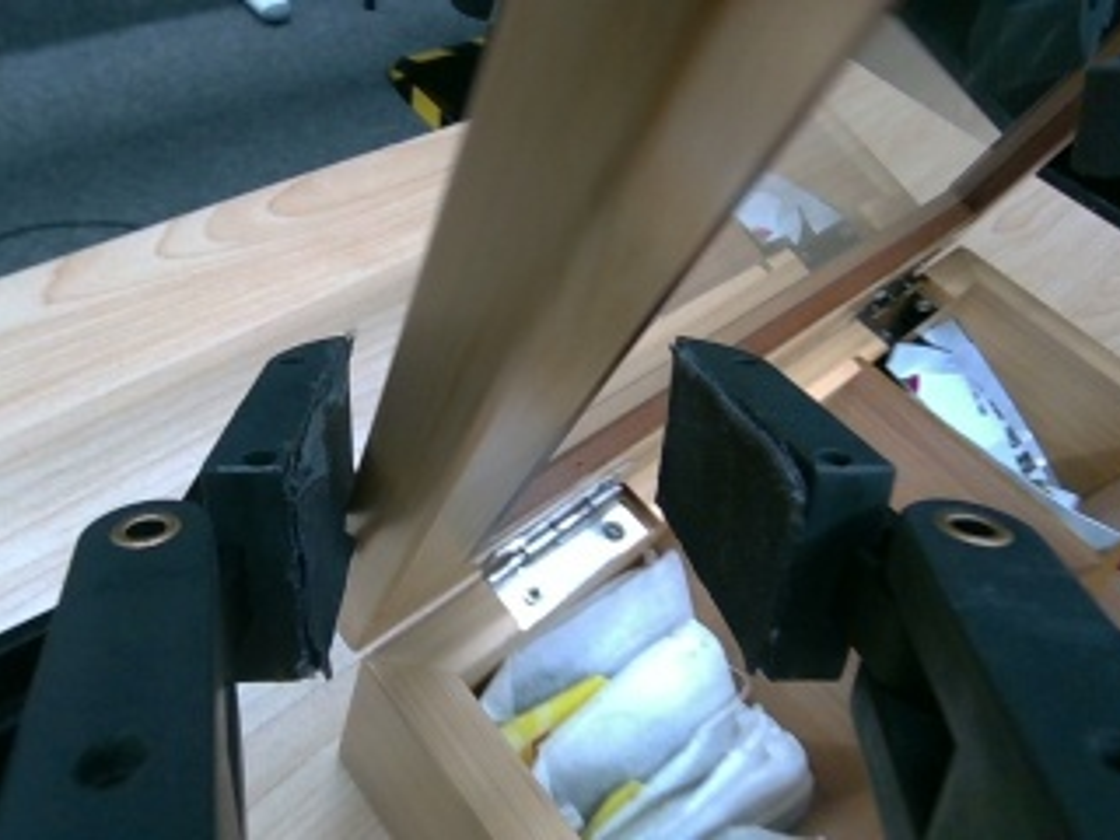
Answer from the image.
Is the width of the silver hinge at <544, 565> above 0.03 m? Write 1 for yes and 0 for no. 0
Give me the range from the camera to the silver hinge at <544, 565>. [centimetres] approximately 14.7 cm
